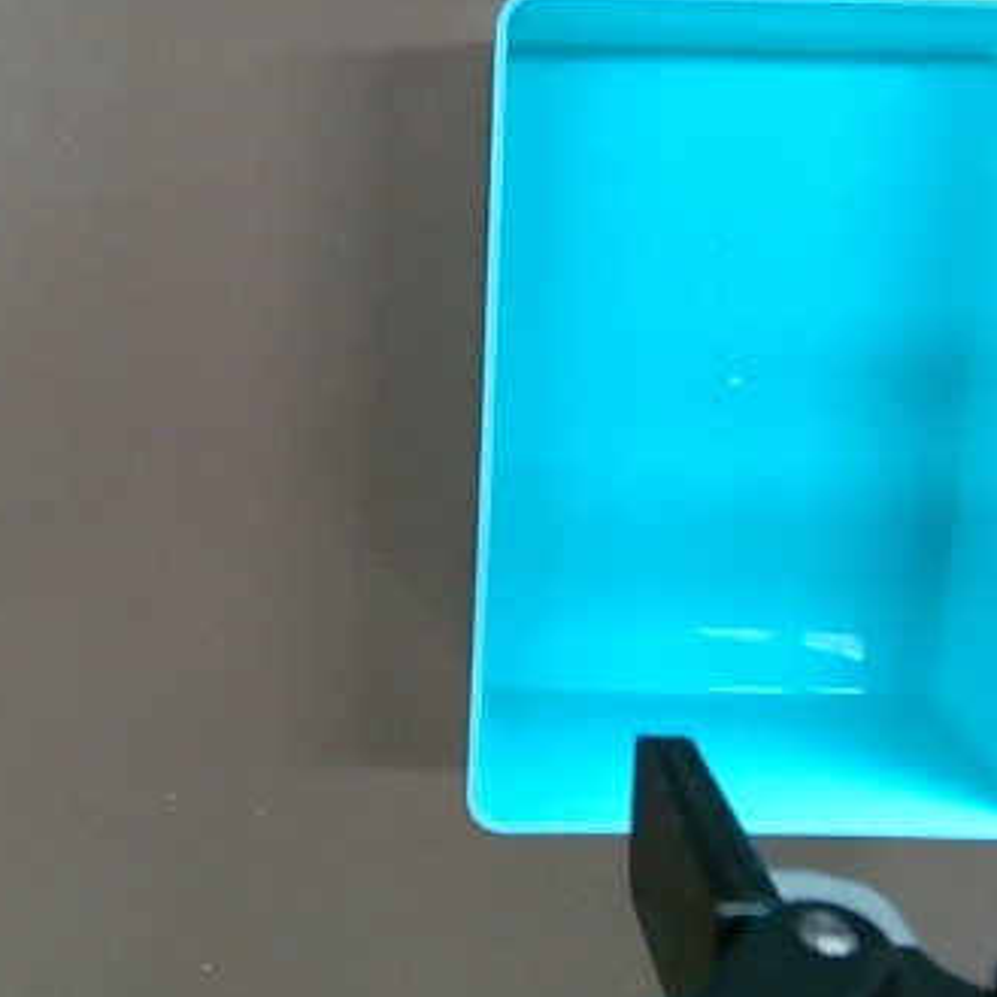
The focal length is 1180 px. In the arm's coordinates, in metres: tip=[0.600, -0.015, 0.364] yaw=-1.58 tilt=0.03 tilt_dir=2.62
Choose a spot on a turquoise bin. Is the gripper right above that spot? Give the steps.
Turquoise bin: at (825, 240)
Going straight down, the gripper lands at: (356, 354)
Offset right in the image ~ 0.207 m
Offset up in the image ~ 0.049 m
Image right, in the arm's axes = (cos(yaw), sin(yaw)) = (cos(-1.58), sin(-1.58)) = (-0.009, -1.000)
Image up, in the arm's axes = (-sin(yaw), cos(yaw)) = (1.000, -0.009)
Move = offset right * image right + offset up * image up = 0.207 * (-0.009, -1.000) + 0.049 * (1.000, -0.009) = (0.047, -0.207) m
Target = tip + move = (0.600, -0.015) + (0.047, -0.207) = (0.647, -0.222) m
Length of the move = sqrt(0.047**2 + (-0.207)**2) = 0.212 m
Lined up (within 0.02 m)? 0.212 >= 0.02, so no
